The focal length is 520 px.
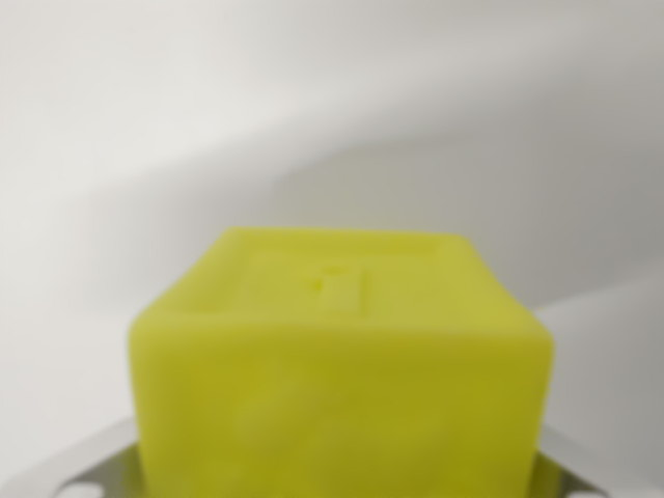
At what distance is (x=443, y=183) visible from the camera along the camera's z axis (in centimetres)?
15.9

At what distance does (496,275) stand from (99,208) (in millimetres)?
125

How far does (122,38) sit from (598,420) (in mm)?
194

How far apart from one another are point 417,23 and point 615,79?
0.059m

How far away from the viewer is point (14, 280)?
0.551ft

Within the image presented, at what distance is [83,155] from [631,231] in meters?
0.168

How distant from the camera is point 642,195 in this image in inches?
6.33

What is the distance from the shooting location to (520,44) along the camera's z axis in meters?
0.148

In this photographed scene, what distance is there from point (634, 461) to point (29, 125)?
227 mm

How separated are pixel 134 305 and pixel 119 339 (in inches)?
0.53

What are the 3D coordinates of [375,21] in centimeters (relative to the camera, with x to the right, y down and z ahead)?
(1.0, -6.4, 14.6)

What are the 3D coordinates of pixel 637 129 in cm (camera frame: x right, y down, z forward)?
(8.7, -3.6, 15.5)

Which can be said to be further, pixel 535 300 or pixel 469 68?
pixel 535 300

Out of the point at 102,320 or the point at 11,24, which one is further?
the point at 102,320

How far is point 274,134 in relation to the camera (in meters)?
0.155

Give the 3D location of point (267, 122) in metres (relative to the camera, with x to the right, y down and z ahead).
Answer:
(-0.021, -0.037, 0.154)

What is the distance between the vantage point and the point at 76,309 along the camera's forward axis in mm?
171

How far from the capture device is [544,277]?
0.552ft

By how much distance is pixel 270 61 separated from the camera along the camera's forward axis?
14.9cm

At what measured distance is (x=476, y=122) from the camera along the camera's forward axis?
154 millimetres
